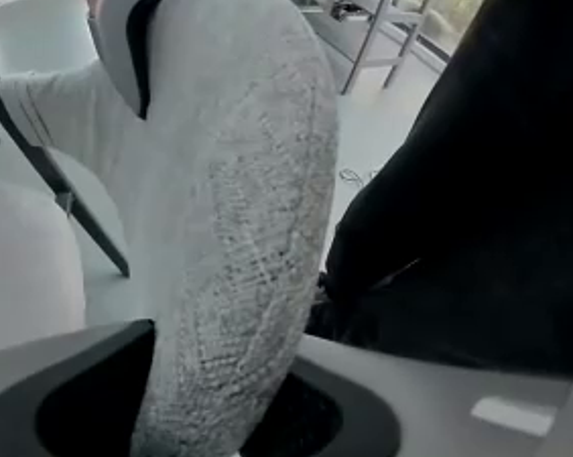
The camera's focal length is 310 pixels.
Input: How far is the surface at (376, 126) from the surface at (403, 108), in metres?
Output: About 0.31 m.
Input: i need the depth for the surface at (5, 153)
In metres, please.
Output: About 0.80 m.
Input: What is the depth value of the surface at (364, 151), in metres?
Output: About 1.35 m.
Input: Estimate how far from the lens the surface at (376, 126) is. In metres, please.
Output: About 1.48 m.
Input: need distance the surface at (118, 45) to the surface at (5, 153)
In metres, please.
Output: About 1.16 m.
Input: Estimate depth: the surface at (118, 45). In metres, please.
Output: About 0.15 m.
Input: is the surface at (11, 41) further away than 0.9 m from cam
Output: Yes.
